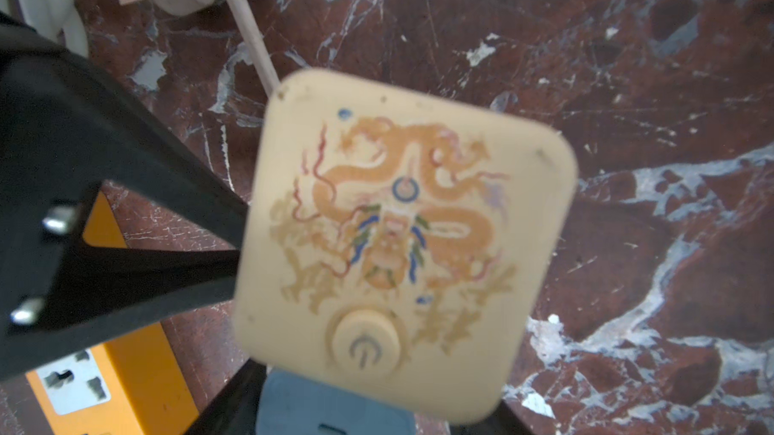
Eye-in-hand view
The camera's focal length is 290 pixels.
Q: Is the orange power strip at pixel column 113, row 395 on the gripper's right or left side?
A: left
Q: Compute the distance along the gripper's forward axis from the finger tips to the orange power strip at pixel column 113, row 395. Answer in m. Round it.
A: 0.02
